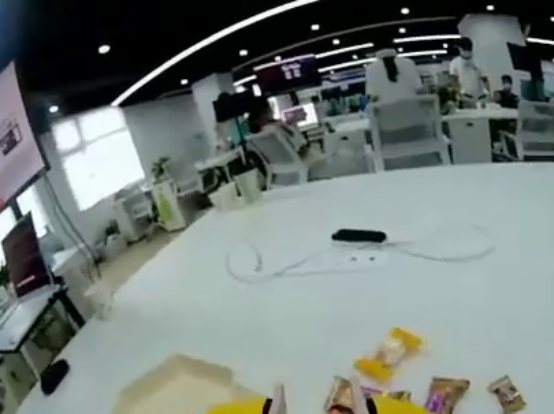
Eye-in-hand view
the loose snack packets at pixel x=445, y=398 camera range (m) = 0.19
sensor-to-tray at pixel x=152, y=398 distance (m) = 0.31
the point at x=242, y=23 depth estimate (m) = 3.39
shallower of the point at x=346, y=79 and the point at x=464, y=265 = point at x=464, y=265
farther object (the point at x=209, y=77 | the point at x=493, y=135) = point at x=209, y=77
direct distance the loose snack packets at pixel x=445, y=398–the tray at pixel x=152, y=398 (m) = 0.37
dist the point at x=493, y=135 to the point at x=464, y=265 (m) = 2.72
